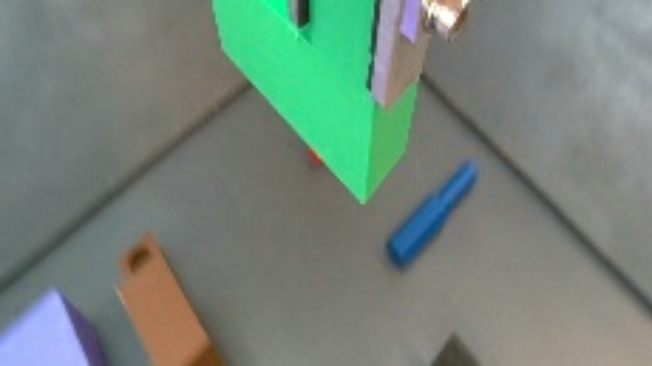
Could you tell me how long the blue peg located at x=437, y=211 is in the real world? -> approx. 4.1 inches
